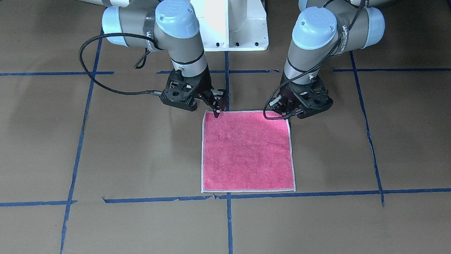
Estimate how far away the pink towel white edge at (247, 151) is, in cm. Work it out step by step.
Opposite edges: (202, 151), (292, 151)
Actual size ≈ 24.6 cm
Size in pixels = 292 - 202 = 90 px
Focal length ≈ 320 px
Distance from the camera = focal length * actual size / size in pixels = 320 * 24.6 / 90 = 87.5 cm
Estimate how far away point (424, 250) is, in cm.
80.2
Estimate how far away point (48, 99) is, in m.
0.927
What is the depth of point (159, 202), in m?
0.820
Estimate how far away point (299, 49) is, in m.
0.638
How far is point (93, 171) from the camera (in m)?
0.846
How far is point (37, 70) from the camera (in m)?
0.970
